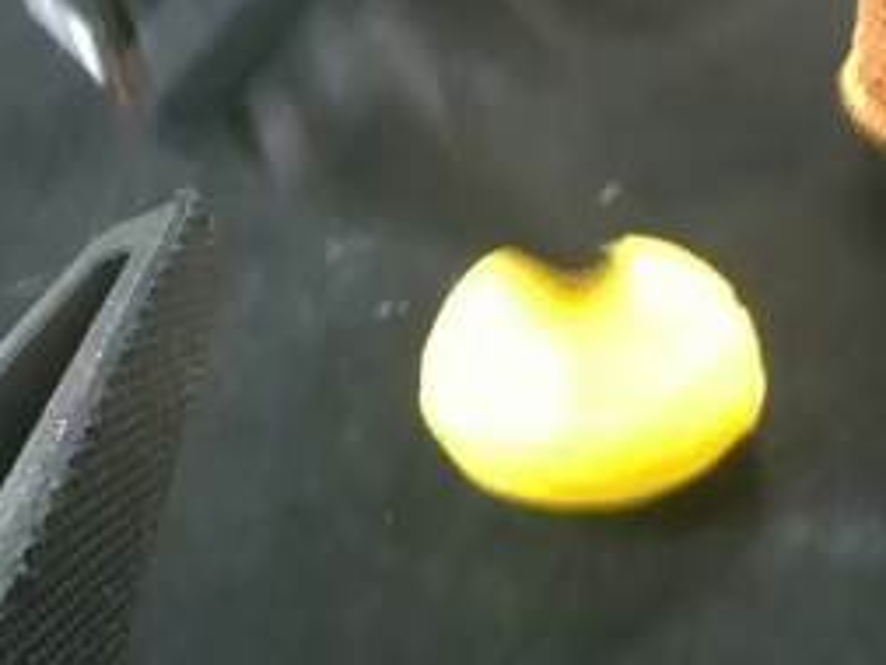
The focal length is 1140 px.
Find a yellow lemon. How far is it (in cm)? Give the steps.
Location: (593, 379)
Opposite edges: (420, 394), (758, 357)
Span in pixels = sqrt((758 - 420)^2 + (394 - 357)^2) = 340 px
Actual span ≈ 8.1 cm
Depth = focal length * actual span / span in pixels = 1140 * 8.1 / 340 = 27.2 cm
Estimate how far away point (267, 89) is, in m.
0.200
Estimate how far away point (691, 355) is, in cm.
25.7
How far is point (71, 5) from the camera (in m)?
0.203
